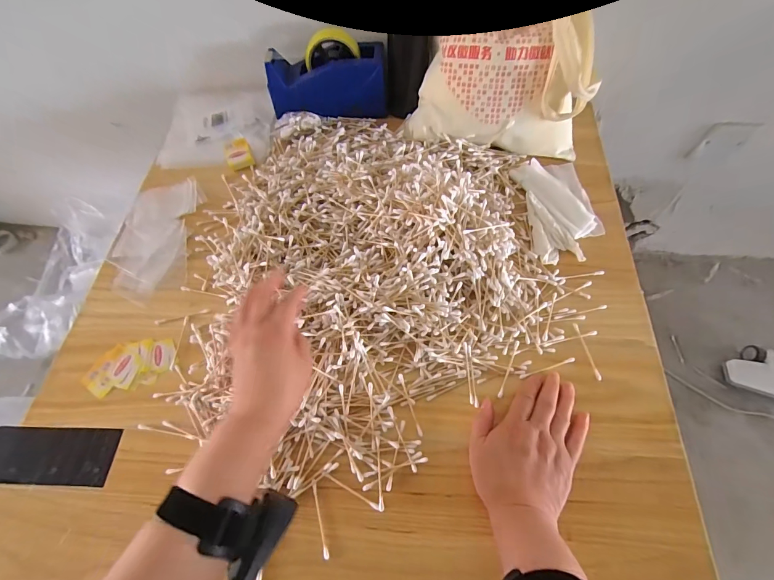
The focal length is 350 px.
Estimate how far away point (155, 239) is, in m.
0.541
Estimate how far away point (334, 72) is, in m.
0.554
